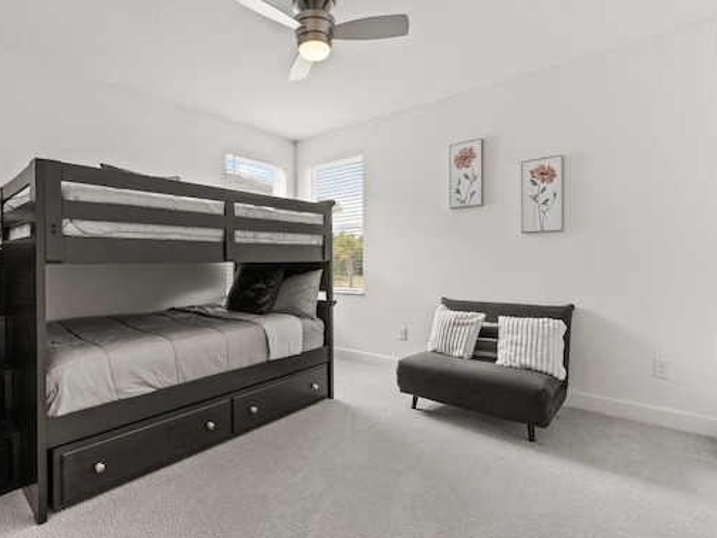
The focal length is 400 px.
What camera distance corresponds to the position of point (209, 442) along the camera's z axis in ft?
7.69

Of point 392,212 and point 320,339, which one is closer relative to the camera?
point 320,339

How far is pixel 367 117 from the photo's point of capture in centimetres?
415

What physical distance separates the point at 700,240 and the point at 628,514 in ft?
5.93

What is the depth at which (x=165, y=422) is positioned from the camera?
2.13 m

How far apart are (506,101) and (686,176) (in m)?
1.36

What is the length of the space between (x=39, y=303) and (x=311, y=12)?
2.01 metres

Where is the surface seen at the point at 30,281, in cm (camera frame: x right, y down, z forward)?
(-150, 6, 176)

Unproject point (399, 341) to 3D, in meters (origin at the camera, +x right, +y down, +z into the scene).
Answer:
(0.40, 0.72, 4.07)

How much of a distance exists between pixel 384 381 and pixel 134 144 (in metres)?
3.04

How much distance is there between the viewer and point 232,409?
2.48m

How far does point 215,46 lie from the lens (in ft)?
8.83

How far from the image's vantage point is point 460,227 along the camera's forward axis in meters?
3.67

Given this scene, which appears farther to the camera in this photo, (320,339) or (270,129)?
(270,129)

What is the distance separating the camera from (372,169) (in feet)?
13.9

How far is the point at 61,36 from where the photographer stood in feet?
8.19

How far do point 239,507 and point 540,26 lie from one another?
3.21 meters

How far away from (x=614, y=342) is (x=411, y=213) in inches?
76.8

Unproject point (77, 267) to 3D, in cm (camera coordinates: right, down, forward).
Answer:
(-217, -1, 299)

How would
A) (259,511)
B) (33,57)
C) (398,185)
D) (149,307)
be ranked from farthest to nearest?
1. (398,185)
2. (149,307)
3. (33,57)
4. (259,511)

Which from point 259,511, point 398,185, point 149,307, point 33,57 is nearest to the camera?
point 259,511

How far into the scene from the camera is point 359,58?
9.67 ft

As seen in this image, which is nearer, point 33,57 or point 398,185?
point 33,57
